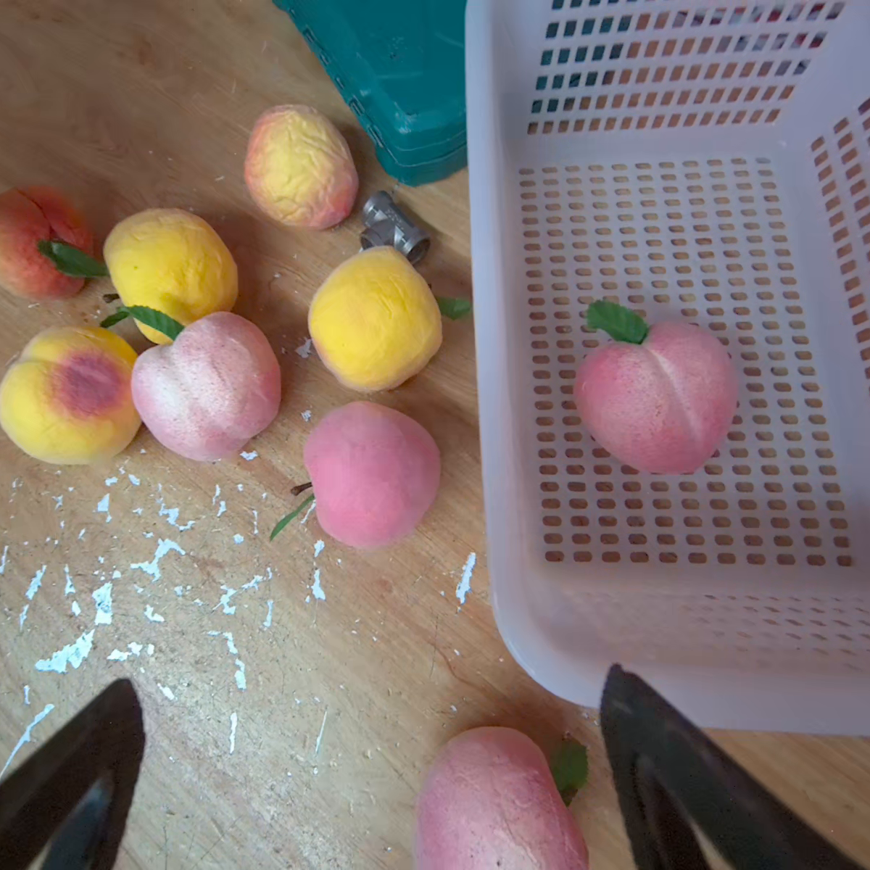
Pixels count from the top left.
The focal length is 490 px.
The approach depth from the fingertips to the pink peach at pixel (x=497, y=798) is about 5.8 centimeters.
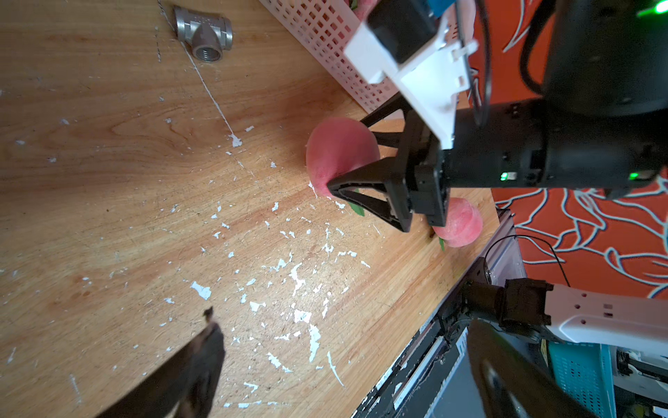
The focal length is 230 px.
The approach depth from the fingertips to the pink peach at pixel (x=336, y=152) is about 15.9 centimeters.
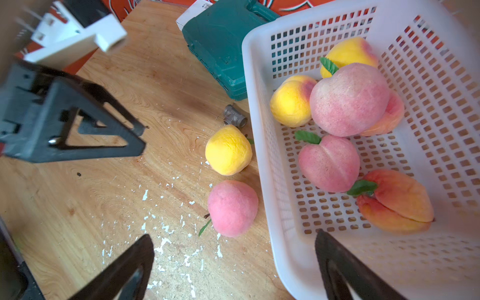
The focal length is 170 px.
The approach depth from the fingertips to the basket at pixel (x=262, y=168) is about 10.5 centimeters.
